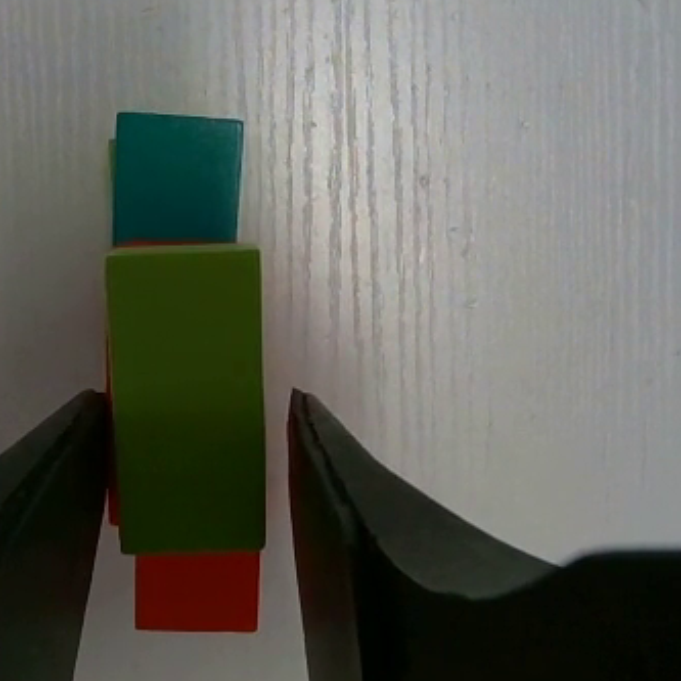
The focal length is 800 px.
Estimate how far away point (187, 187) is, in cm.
15.7
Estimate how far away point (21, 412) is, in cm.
20.2
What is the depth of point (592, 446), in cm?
20.5
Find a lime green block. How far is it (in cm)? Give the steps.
Pixel: (183, 301)
Opposite edges: (182, 245), (191, 552)
Span in pixels = sqrt((191 - 182)^2 + (552 - 245)^2) = 307 px
Actual span ≈ 5.0 cm
Depth = focal length * actual span / span in pixels = 800 * 5.0 / 307 = 13.0 cm
